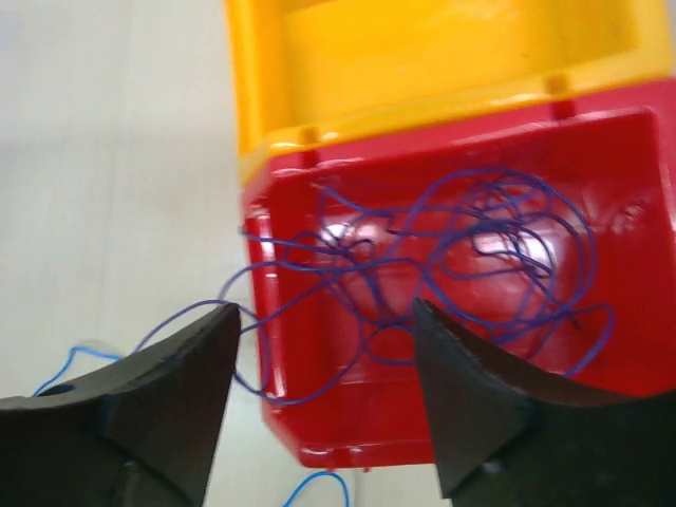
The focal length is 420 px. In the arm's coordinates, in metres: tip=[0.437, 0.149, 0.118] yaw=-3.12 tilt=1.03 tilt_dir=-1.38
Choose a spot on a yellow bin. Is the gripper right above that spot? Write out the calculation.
Yellow bin: at (332, 71)
Spot straight below the gripper: (372, 310)
Error right in the image: about -0.018 m
Error up in the image: about 0.135 m
Image right, in the arm's axes = (cos(yaw), sin(yaw)) = (cos(-3.12), sin(-3.12)) = (-1.000, -0.022)
Image up, in the arm's axes = (-sin(yaw), cos(yaw)) = (0.022, -1.000)
Move = error right * image right + error up * image up = -0.018 * (-1.000, -0.022) + 0.135 * (0.022, -1.000) = (0.021, -0.135) m
New position = tip + move = (0.437, 0.149) + (0.021, -0.135) = (0.458, 0.014) m
Distance to move = sqrt(0.021^2 + (-0.135)^2) = 0.137 m
Lined up (within 0.02 m)? 0.137 >= 0.02, so no
